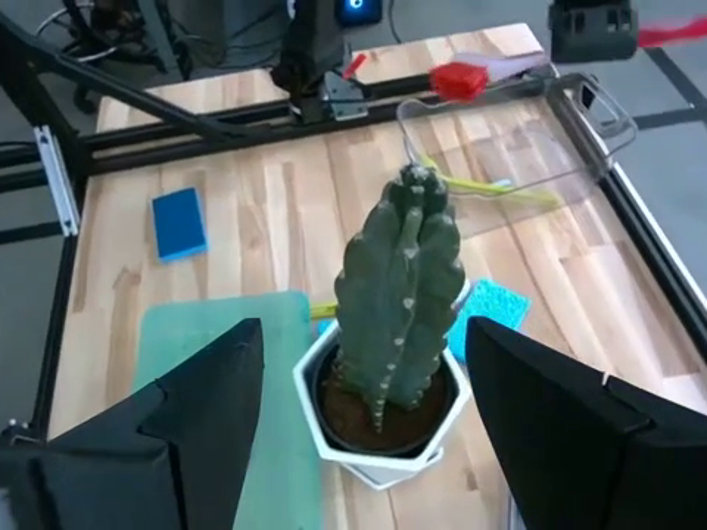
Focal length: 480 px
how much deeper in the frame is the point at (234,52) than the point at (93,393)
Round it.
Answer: Close to 124 centimetres.
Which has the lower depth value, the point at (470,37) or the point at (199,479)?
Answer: The point at (199,479).
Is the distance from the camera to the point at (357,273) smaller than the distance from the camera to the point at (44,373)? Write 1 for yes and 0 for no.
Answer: 1
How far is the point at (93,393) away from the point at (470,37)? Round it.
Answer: Around 80 centimetres.
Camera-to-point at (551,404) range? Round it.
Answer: I'd say 8 centimetres.
